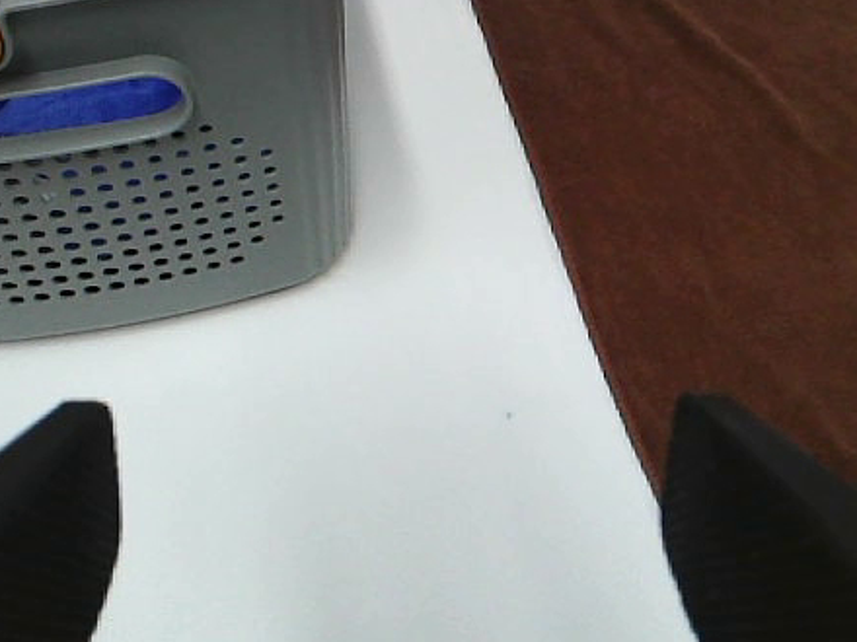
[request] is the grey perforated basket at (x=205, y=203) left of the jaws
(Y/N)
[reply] Y
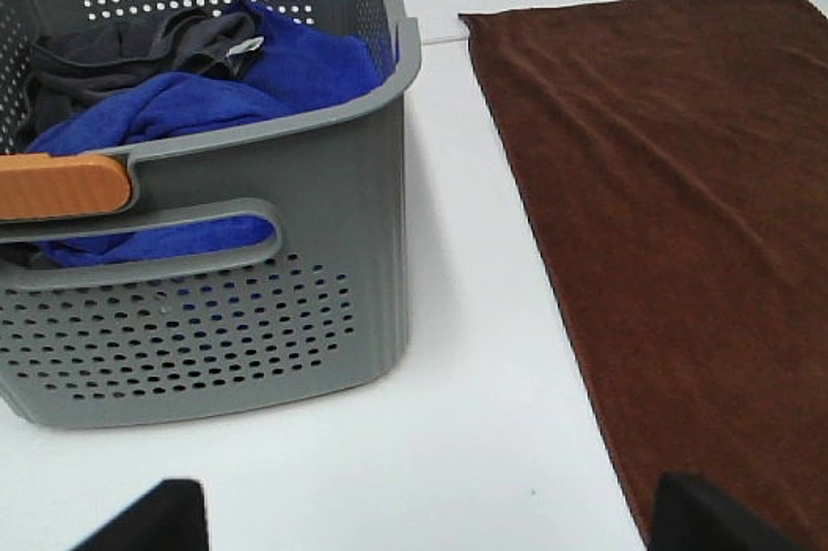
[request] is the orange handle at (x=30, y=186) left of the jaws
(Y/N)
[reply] Y
